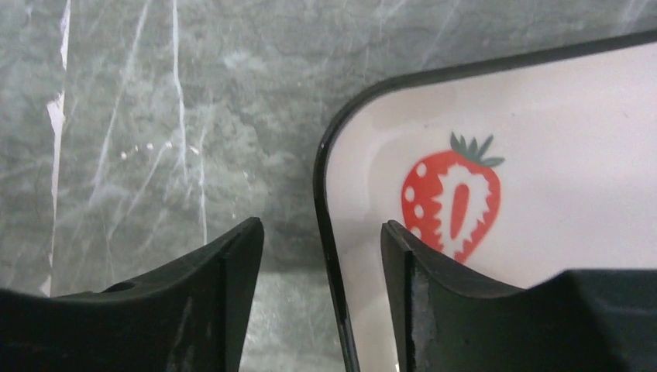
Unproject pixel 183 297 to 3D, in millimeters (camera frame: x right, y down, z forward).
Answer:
(-34, 25, 74)

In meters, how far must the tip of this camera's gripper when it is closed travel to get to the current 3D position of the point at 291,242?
0.021

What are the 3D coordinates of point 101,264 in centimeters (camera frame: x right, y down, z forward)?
(-11.2, 3.9, 16.1)

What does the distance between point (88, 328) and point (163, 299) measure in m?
0.018

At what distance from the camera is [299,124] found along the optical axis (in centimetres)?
15.5

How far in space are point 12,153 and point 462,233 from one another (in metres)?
0.214

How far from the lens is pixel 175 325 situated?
71 mm

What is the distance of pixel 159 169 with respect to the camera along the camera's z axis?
6.16 inches

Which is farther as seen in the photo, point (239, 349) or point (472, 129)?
point (472, 129)

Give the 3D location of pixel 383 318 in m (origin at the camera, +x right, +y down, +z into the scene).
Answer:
(0.024, 0.066, 0.165)

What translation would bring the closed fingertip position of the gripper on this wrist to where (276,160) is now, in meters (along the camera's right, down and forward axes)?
(-0.021, -0.030, 0.007)

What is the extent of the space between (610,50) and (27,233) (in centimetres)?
27.5

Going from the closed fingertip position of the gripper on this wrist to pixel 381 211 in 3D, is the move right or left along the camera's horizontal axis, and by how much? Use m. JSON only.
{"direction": "right", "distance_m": 0.028}

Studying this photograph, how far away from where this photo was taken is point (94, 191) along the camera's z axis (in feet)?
0.515

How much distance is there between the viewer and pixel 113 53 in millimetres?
151

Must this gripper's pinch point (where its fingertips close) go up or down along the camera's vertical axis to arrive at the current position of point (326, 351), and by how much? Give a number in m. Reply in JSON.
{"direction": "down", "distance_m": 0.064}

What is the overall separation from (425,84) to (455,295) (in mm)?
100

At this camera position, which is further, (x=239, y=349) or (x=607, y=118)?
(x=607, y=118)

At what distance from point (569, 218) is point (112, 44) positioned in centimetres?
22.8

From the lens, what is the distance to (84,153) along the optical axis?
0.155 m

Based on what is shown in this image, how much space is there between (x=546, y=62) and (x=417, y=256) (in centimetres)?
10.5

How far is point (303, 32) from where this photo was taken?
151mm

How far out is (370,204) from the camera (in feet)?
0.519

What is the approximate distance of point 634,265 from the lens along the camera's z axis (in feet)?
0.531
